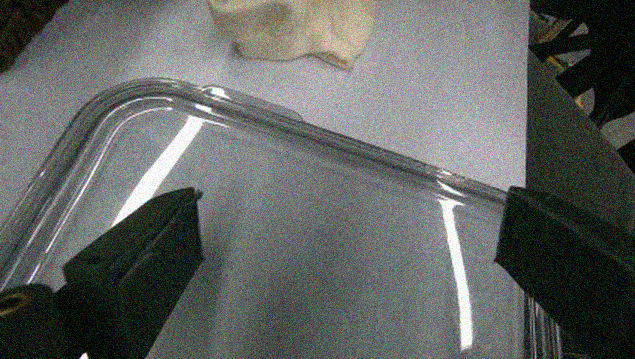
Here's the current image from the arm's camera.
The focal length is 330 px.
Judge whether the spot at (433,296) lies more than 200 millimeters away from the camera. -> No.
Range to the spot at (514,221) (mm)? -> About 83 millimeters.
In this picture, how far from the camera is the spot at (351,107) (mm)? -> About 153 millimeters.
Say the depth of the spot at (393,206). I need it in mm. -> About 140 millimeters.
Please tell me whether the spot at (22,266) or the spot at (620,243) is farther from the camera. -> The spot at (22,266).
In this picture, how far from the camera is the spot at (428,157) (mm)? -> About 154 millimeters.
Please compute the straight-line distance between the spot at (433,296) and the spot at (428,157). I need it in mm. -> About 63 millimeters.
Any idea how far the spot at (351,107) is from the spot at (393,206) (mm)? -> About 50 millimeters.
